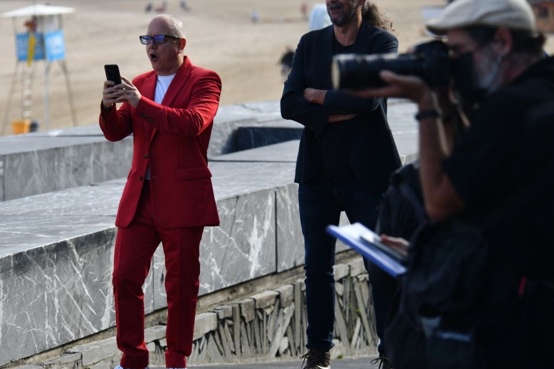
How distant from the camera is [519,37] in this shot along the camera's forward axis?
5.08 meters

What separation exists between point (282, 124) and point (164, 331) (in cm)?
894

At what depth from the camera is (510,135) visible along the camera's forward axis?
4.67 metres

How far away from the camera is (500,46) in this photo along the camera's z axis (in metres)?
5.08

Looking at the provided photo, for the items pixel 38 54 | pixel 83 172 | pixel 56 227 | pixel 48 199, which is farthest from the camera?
pixel 38 54

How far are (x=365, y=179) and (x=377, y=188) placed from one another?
0.25 feet

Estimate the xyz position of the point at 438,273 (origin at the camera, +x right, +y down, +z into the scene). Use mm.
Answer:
(370, 205, 4949)

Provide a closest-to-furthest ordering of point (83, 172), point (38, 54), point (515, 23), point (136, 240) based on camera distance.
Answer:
point (515, 23) < point (136, 240) < point (83, 172) < point (38, 54)

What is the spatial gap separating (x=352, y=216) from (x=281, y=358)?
460 cm

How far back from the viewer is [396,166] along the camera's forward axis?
9826mm

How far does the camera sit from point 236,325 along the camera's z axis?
13202mm

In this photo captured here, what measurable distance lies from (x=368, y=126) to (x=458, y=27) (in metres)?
4.69

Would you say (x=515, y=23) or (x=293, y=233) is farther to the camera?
(x=293, y=233)

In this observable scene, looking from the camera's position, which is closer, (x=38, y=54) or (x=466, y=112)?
(x=466, y=112)

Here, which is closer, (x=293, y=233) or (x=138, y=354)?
(x=138, y=354)

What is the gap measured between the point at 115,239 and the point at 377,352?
5.06 metres

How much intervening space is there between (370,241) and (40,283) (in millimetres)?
5175

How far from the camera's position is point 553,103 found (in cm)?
449

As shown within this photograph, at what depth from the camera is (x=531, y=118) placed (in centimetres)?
398

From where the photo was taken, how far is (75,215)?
12.4m

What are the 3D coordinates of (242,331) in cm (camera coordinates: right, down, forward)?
(-21, 91, 1339)

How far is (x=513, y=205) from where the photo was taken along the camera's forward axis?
4756 millimetres

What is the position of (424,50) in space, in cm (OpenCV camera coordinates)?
(34, -31, 504)
